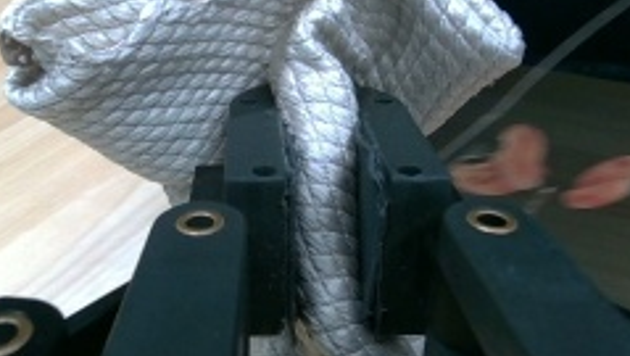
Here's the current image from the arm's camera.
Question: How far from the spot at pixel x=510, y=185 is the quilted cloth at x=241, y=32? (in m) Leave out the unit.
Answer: 0.163

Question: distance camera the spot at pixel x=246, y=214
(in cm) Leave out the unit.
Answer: 8.1

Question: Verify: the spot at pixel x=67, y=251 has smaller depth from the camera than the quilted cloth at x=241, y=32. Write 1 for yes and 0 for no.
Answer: 0

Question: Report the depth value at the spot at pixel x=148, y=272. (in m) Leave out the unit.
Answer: 0.064

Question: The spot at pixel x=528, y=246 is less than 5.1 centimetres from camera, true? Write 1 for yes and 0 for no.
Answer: 0

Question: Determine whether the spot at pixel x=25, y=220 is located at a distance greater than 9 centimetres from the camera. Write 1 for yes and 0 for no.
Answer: 1

